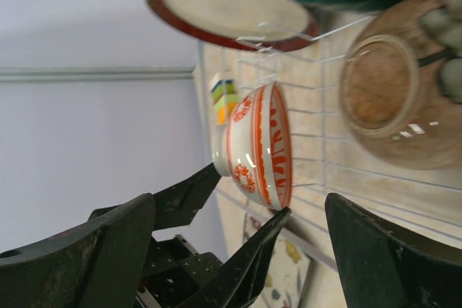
1. Is my hand nearer to the red-white bowl located at (252, 151) or to the rack located at (461, 204)? Tell me briefly.
The red-white bowl.
